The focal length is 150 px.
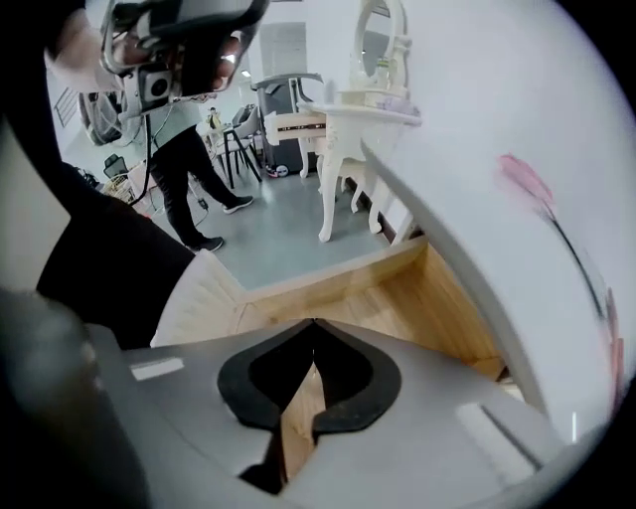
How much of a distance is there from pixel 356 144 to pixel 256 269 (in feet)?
2.921

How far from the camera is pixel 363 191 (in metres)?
1.264

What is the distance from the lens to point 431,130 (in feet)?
1.516

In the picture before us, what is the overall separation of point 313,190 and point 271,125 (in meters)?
0.918

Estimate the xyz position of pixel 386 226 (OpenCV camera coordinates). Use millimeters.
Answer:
(480, -180, 1003)

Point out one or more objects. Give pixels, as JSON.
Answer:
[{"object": "white table", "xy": [517, 239]}, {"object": "open drawer", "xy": [426, 297]}]

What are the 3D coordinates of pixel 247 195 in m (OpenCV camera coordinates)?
(-0.757, -0.606, 1.477)

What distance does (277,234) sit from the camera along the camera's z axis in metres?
1.106

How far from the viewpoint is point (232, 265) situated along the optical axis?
3.101 ft

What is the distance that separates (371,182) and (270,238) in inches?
35.37

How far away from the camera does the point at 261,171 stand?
180.9 cm

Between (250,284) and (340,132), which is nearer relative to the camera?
(340,132)

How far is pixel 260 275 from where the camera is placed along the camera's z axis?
89.3cm

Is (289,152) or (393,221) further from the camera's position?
(289,152)

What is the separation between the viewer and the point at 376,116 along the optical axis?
1.573 ft

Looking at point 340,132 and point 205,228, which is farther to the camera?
point 205,228

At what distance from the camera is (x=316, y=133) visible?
624mm

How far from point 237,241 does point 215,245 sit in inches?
6.98
